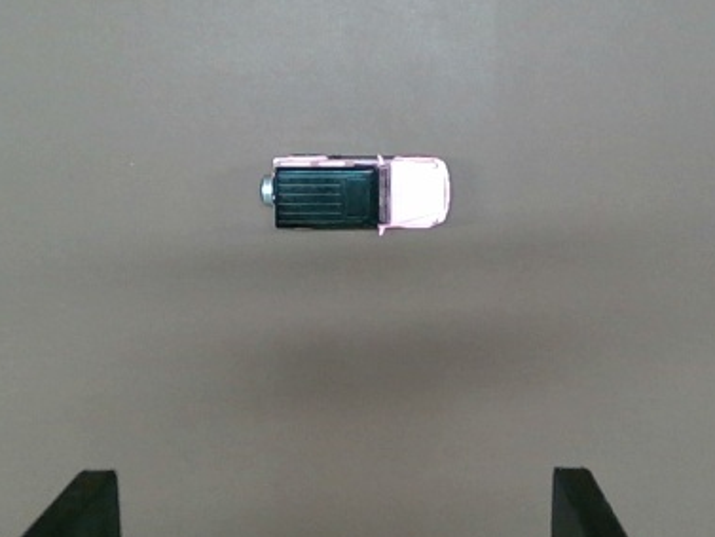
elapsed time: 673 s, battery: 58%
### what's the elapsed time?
the elapsed time is 673 s.

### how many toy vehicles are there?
there's just one.

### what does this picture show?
it's a top-down view of a little pink and dark toy car on a plain greyish surface, with gripper tips at the bottom edge.

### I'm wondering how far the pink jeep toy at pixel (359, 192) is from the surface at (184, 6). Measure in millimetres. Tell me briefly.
approx 188 millimetres

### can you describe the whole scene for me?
a small toy car with a pale pink hood and a dark ribbed roof sits on a plain grey-brown surface, seen from above. it's lying sideways with its hood pointing right. two dark gripper fingers poke in at the bottom corners.

